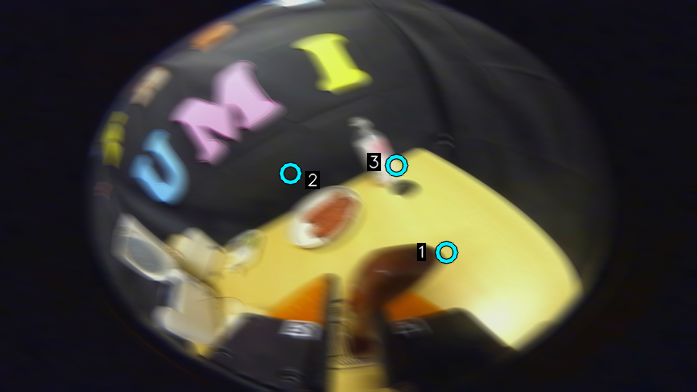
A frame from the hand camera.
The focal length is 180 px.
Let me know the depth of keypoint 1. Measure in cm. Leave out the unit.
22.1
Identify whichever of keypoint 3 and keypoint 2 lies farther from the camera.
keypoint 2
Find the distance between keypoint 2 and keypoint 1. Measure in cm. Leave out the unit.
55.0
